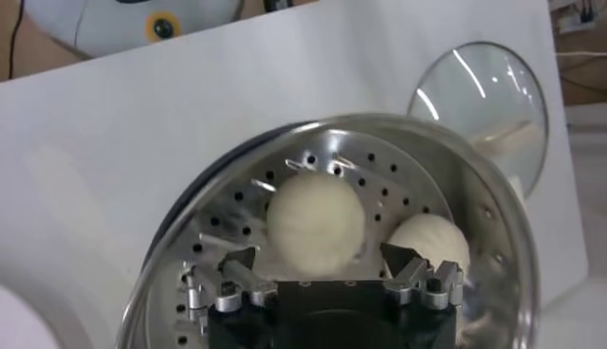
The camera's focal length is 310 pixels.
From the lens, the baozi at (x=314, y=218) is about 21.0 cm away.
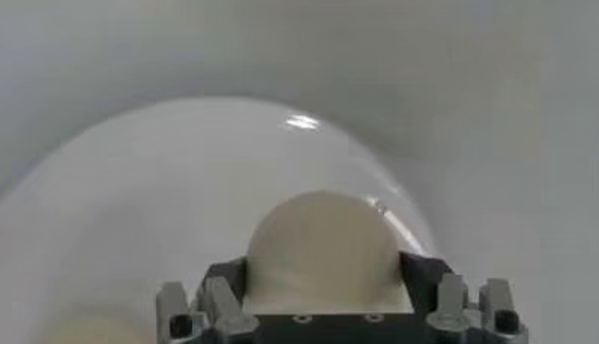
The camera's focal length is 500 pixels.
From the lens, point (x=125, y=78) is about 30.9 cm away.
